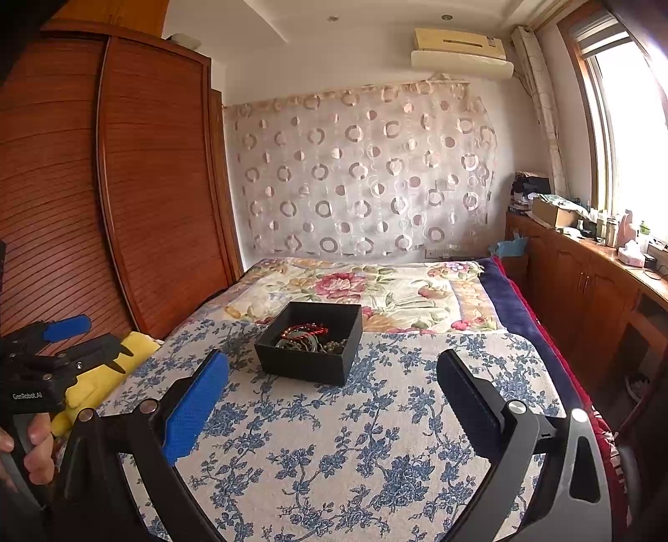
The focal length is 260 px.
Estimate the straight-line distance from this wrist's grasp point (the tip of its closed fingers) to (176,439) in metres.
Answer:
0.088

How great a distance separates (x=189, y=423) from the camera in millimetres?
70

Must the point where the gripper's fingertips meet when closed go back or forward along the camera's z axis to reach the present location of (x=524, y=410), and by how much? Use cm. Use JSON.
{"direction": "back", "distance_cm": 7.3}

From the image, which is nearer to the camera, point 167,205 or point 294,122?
point 167,205

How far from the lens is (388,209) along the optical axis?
206.0 cm

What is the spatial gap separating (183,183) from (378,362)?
1.210 m

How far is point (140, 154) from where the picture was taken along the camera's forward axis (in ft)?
2.444

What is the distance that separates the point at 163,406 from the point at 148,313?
1078mm

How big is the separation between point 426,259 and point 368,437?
209.4 cm

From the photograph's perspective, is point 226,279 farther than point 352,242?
No

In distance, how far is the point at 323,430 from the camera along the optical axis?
0.262 metres

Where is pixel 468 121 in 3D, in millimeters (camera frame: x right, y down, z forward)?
(1108, -1307, 1588)

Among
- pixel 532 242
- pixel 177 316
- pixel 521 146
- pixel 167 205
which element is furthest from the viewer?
pixel 521 146

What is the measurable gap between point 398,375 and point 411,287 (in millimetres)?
923

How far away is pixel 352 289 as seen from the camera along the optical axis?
4.128 ft

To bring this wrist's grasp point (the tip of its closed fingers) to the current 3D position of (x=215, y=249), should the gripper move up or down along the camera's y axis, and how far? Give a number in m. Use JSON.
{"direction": "up", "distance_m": 0.216}

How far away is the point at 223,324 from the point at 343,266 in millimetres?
1087

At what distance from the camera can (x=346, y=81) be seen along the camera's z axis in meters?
1.692

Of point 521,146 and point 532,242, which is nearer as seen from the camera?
point 532,242

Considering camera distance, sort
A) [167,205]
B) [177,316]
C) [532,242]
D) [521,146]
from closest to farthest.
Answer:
1. [167,205]
2. [177,316]
3. [532,242]
4. [521,146]

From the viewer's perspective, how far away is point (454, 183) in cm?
183.0

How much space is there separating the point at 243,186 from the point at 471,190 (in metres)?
2.037

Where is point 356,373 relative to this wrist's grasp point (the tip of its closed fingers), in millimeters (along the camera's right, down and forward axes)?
(32, 94, 218)

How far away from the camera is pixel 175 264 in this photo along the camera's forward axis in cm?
104.8

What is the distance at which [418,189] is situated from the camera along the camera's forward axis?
1938mm

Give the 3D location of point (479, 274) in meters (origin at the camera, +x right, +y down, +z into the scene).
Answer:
(0.797, -0.038, 1.232)

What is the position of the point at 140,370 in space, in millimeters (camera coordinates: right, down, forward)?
(-361, 169, 361)
